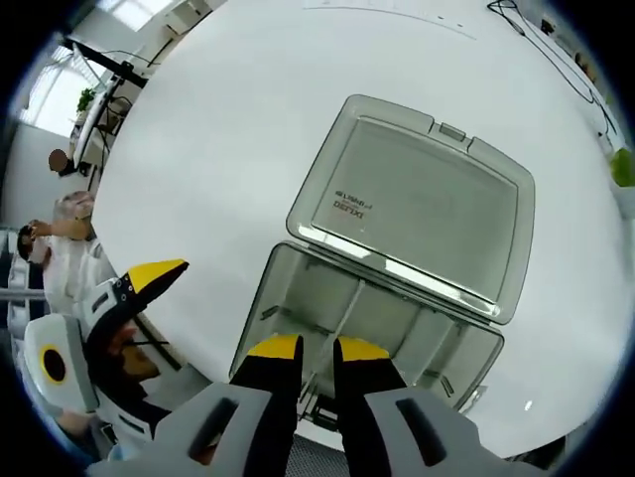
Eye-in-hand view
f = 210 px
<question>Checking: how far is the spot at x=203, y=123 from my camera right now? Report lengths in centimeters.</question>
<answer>20.3 centimeters.</answer>
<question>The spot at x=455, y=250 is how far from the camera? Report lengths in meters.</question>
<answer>0.111 meters.</answer>
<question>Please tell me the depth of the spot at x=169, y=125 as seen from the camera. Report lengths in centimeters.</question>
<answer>22.7 centimeters.</answer>
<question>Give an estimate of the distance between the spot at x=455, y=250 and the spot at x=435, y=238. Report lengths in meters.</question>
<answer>0.017 meters.</answer>
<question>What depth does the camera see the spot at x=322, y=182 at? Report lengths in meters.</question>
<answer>0.131 meters.</answer>
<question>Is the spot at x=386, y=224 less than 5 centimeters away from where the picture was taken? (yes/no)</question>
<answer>No.</answer>
